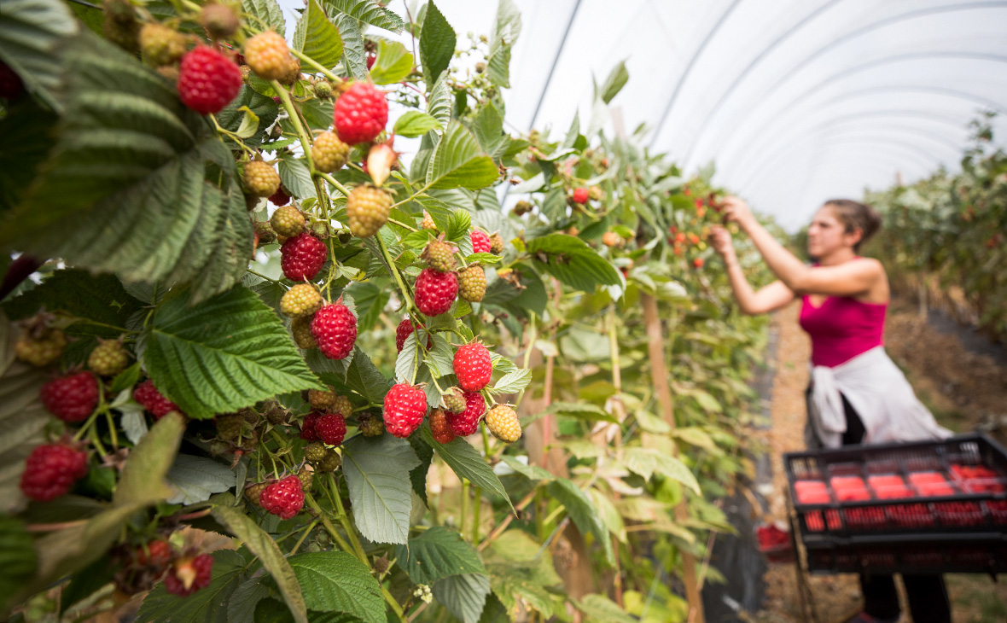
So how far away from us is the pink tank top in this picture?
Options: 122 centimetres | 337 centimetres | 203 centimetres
203 centimetres
